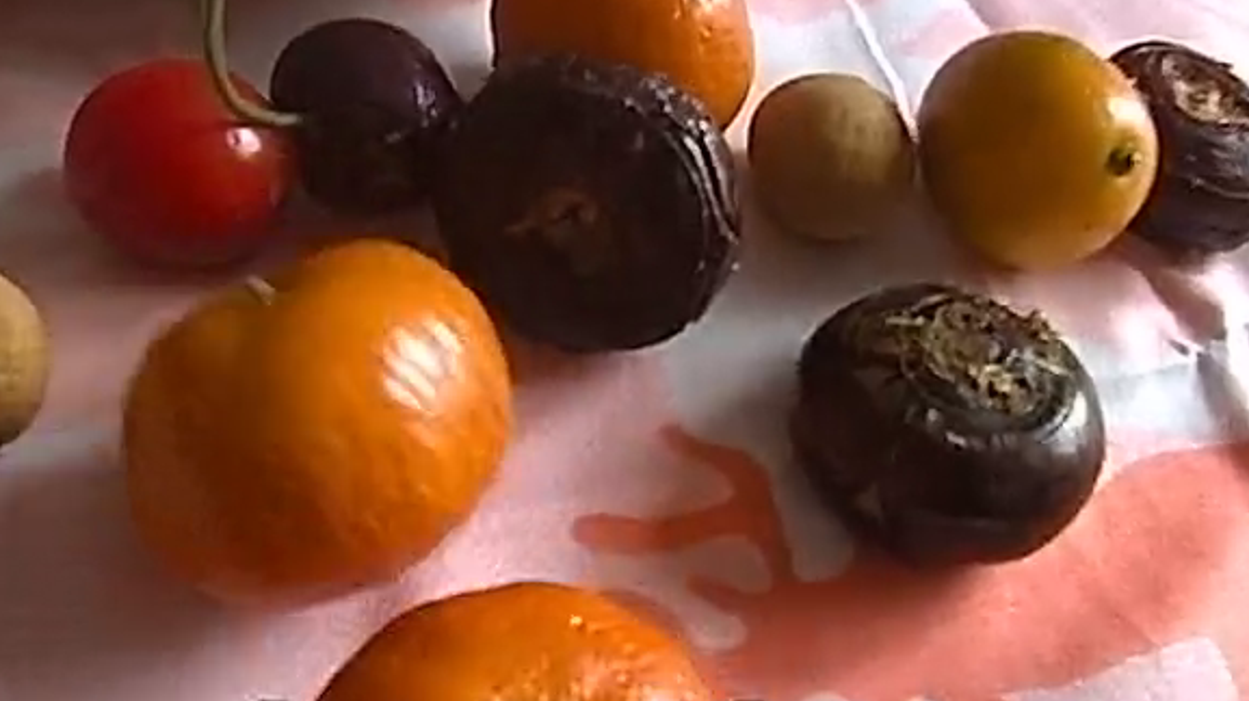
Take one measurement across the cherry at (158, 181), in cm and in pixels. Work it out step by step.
Real size ≈ 2.5 cm
Edge pixels: (97, 235), (231, 119)
Apparent size = √((231 - 97)² + (235 - 119)²) = 177 px
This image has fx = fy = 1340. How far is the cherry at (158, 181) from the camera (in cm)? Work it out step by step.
Distance = focal length × real size / apparent size = 1340 × 2.5 / 177 = 18.9 cm
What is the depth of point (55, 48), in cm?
21.2
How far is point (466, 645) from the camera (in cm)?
10.8
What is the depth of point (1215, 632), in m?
0.161
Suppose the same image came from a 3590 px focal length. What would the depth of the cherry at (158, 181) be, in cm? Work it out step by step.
Distance = focal length × real size / apparent size = 3590 × 2.5 / 177 = 50.7 cm
